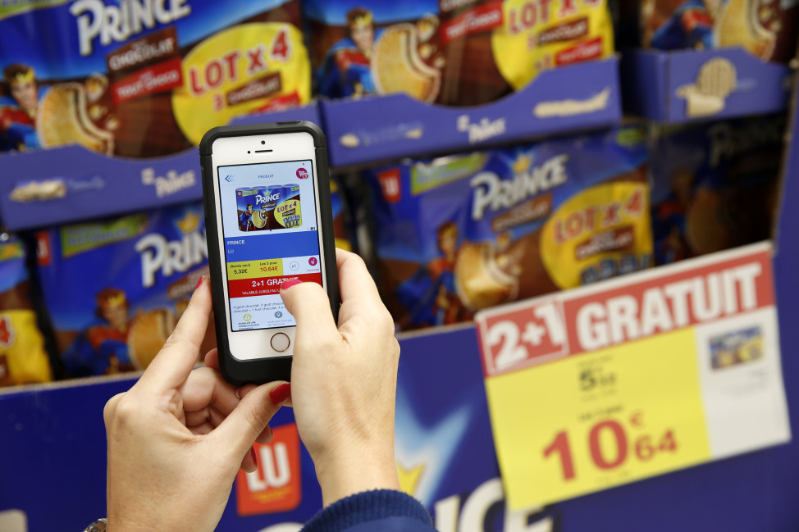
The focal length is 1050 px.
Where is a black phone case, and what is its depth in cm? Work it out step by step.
Location: (216, 270)
Endpoints: (251, 381), (273, 123)
Apparent size = √((273 − 251)² + (381 − 123)²) = 259 px
Physical size ≈ 13.7 cm
Depth = focal length × physical size ÷ apparent size = 1050 × 13.7 ÷ 259 = 55.5 cm
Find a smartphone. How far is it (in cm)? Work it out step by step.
Location: (266, 239)
Endpoints: (256, 382), (271, 124)
Apparent size = √((271 − 256)² + (382 − 124)²) = 258 px
Physical size ≈ 13.7 cm
Depth = focal length × physical size ÷ apparent size = 1050 × 13.7 ÷ 258 = 55.8 cm
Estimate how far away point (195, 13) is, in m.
0.700
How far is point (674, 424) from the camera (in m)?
0.828
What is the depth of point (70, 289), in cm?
72.3
